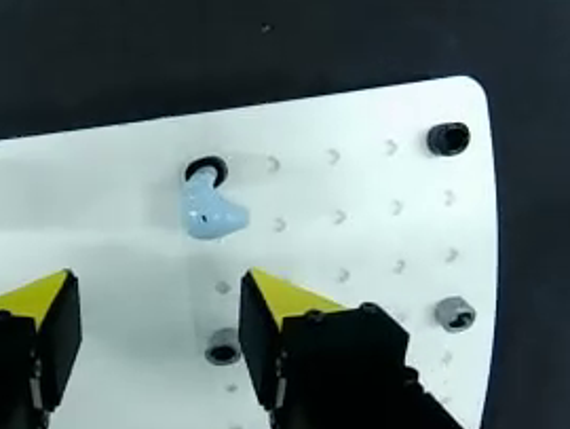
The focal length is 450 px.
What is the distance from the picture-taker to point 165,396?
0.157 meters

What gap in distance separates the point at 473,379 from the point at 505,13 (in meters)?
0.137

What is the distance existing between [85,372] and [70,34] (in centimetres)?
13.2

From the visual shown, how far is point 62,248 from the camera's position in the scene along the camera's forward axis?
0.486 feet

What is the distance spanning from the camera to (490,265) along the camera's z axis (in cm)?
15.2

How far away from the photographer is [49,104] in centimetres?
14.6

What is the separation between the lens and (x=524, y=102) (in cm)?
15.0

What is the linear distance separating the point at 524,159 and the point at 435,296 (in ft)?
0.196

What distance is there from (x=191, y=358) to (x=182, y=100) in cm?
9.2

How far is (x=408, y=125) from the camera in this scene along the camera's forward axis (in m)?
0.143

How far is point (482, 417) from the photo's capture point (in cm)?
16.6

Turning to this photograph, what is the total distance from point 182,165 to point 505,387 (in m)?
0.162

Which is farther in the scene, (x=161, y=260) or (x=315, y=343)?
(x=161, y=260)

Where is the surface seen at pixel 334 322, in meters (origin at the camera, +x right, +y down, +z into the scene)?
(0.012, 0.025, 0.100)

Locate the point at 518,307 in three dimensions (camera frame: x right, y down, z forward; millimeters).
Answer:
(95, 41, 160)

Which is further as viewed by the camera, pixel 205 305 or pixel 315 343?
pixel 205 305

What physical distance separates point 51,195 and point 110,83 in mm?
47

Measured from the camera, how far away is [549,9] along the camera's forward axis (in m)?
0.146

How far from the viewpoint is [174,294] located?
15.1cm

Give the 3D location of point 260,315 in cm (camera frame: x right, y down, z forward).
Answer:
(-0.5, 2.4, 10.4)
